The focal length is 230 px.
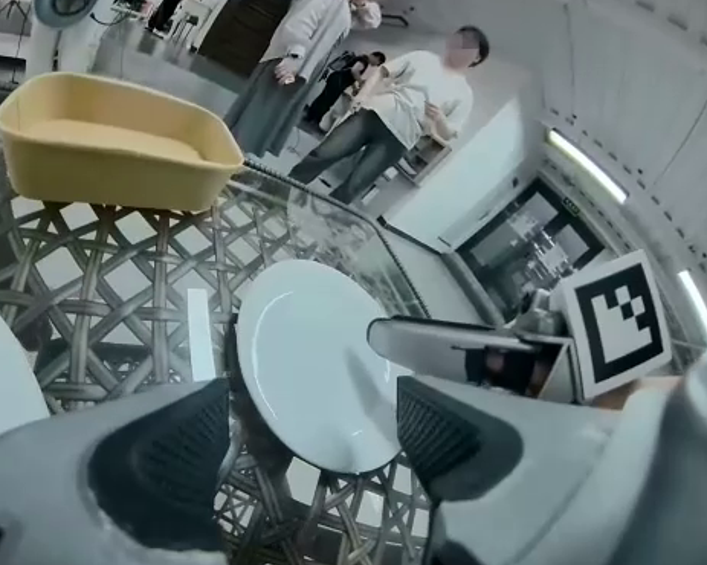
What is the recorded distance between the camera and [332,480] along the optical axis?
11.7 cm

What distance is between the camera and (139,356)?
0.269 ft

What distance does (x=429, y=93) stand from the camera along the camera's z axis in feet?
3.229

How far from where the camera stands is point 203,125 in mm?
158

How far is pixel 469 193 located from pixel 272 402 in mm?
3992

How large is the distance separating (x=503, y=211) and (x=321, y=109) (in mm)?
3988

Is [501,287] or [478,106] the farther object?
[501,287]

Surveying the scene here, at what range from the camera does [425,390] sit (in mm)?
79

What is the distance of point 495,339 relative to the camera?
0.125m

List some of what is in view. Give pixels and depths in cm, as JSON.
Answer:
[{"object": "yellow rectangular dish", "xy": [112, 156], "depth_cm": 6.9}]

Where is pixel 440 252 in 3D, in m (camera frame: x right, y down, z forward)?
(1.789, -0.591, 4.644)

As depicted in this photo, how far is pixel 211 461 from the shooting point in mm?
60

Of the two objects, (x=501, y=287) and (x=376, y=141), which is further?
(x=501, y=287)

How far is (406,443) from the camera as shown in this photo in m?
0.084

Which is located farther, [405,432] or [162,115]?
[162,115]

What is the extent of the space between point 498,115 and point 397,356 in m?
3.355

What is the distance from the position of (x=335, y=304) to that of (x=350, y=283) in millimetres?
31

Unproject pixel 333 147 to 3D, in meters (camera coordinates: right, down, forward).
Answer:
(-0.097, -0.785, 1.209)
